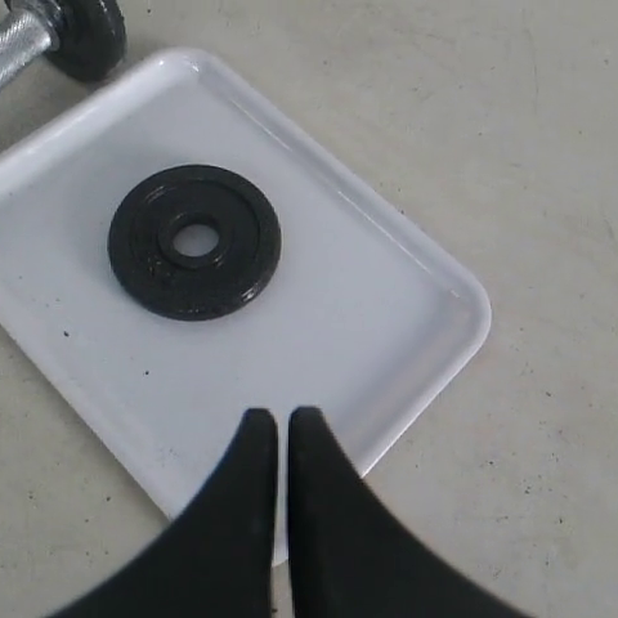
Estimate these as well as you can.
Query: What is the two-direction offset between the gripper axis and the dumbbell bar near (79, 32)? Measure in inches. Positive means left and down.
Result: 4.5, -3.1
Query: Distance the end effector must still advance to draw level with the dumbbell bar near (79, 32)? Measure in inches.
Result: 11.0
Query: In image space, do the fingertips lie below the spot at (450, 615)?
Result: no
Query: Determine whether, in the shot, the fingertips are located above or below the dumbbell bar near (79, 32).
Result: below
